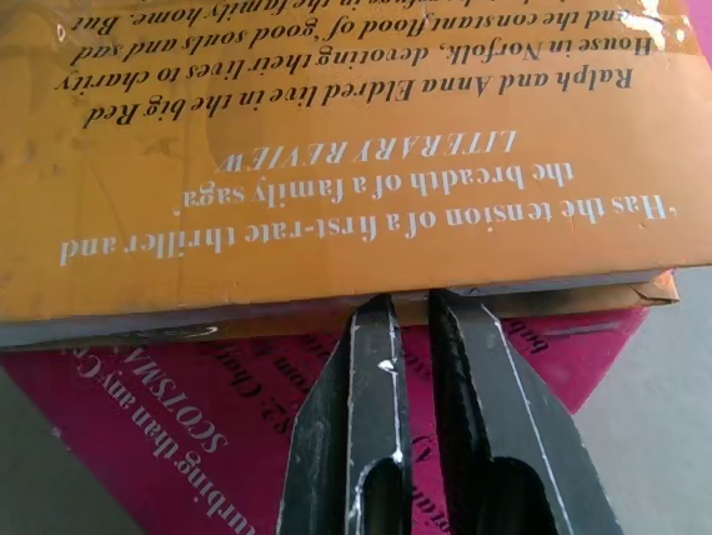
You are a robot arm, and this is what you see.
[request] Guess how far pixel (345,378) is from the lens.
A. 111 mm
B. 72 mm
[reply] B. 72 mm
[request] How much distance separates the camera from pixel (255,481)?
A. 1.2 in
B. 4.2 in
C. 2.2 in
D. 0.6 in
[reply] B. 4.2 in
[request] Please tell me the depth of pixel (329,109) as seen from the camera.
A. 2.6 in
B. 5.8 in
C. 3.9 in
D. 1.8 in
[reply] C. 3.9 in
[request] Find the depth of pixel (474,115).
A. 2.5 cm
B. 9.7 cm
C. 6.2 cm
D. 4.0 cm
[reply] B. 9.7 cm
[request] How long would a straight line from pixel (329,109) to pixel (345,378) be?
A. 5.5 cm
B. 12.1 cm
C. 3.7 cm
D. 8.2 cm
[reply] A. 5.5 cm
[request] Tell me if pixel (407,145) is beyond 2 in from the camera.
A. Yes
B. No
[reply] A. Yes
